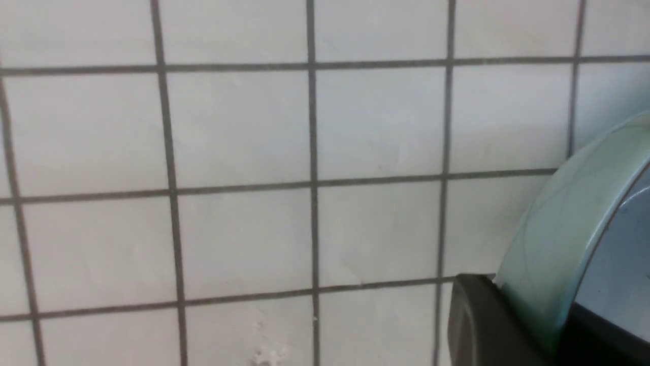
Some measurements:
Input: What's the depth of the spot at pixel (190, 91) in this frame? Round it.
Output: Approx. 0.15 meters.
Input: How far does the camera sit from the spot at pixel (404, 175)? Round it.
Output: Approx. 0.17 meters.
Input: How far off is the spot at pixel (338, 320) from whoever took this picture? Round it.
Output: Approx. 0.17 meters.
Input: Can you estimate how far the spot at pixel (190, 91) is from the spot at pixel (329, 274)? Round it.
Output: Approx. 0.08 meters.
